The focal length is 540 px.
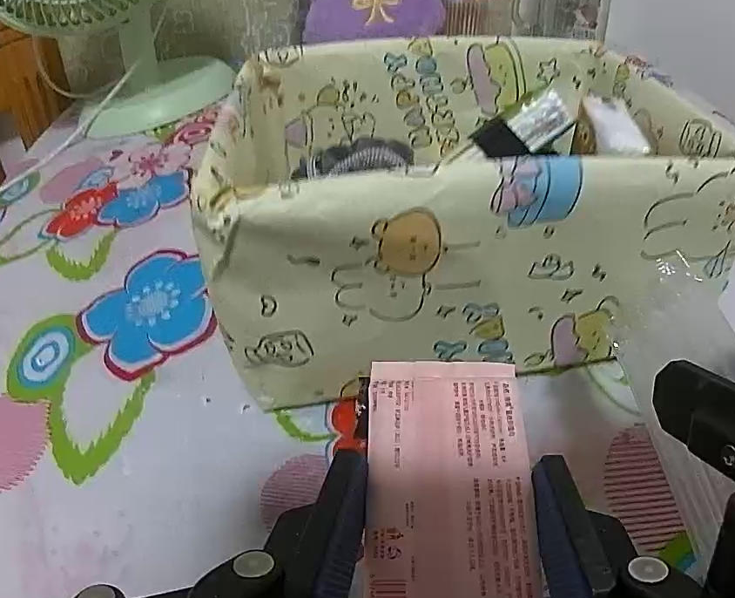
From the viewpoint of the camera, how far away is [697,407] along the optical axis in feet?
0.333

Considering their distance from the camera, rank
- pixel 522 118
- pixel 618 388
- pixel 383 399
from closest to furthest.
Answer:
pixel 383 399, pixel 618 388, pixel 522 118

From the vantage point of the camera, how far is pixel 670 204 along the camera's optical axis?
6.08 inches

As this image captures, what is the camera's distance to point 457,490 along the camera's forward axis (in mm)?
115

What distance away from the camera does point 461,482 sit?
0.116 meters

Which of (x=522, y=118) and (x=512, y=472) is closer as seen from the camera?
(x=512, y=472)

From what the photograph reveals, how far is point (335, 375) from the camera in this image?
19.3cm

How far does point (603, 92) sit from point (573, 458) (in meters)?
0.192

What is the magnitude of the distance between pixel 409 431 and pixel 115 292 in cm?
21.8

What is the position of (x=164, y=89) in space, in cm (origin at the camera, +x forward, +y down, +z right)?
(47.0, -20.3, -20.4)

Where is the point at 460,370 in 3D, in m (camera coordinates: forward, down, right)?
(0.140, 0.019, 0.025)

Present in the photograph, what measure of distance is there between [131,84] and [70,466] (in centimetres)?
40.7

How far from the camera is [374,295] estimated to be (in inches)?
6.65

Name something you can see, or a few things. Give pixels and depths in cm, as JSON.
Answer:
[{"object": "table", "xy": [30, 450], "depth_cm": 20.3}]

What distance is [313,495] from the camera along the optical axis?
0.600 ft

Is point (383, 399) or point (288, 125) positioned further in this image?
point (288, 125)

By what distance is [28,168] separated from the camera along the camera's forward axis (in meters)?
0.428

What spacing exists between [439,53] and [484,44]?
0.025 meters
